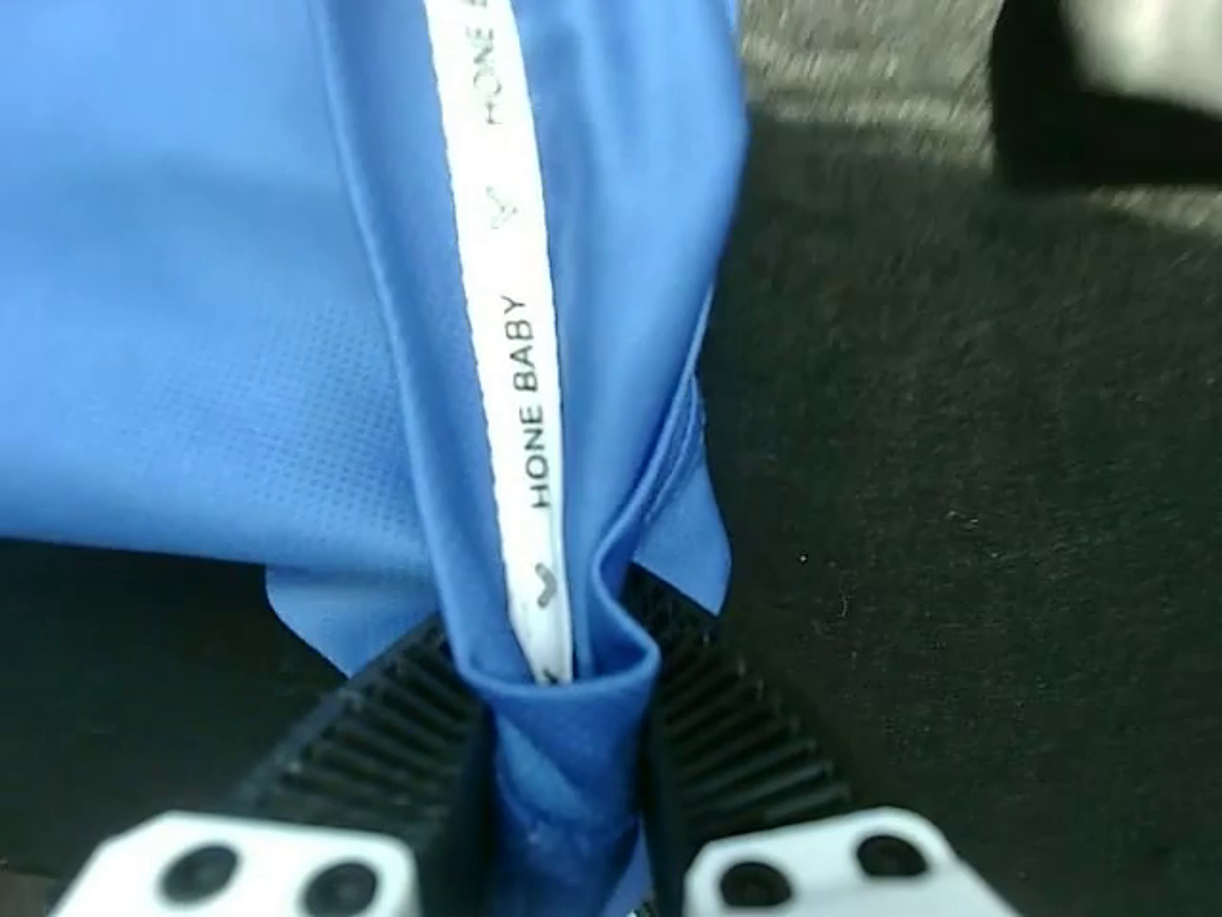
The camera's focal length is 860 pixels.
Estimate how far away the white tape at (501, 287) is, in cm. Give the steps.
Actual size ~ 1.1 cm
Edge pixels: (472, 345), (555, 334)
Apparent size = sqrt((555 - 472)**2 + (345 - 334)**2) = 84 px
Depth = focal length * actual size / apparent size = 860 * 1.1 / 84 = 11.3 cm
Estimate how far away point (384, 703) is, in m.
0.099
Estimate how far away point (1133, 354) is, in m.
0.189
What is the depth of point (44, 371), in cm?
14.5
